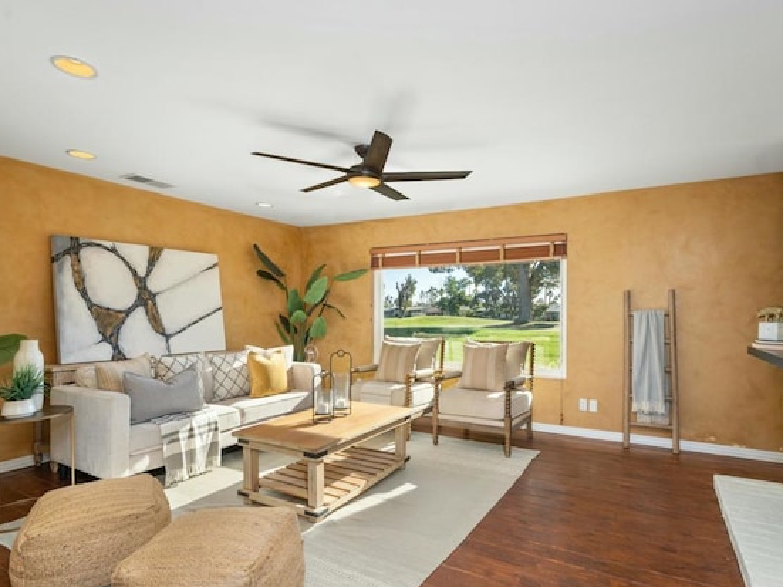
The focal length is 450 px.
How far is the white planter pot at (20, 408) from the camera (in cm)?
284.2
